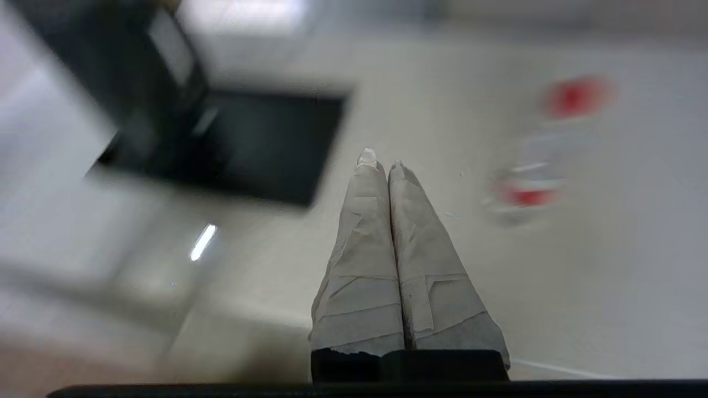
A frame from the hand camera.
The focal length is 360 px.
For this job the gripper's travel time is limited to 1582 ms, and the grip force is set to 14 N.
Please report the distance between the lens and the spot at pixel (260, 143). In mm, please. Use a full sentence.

Looking through the camera, the spot at pixel (260, 143) is about 531 mm away.

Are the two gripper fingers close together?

Yes, they are.

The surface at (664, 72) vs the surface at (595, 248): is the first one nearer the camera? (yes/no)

no

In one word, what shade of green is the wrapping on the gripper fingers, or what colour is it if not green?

Grey

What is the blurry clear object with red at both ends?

It looks like a bottle.

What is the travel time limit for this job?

1582 ms

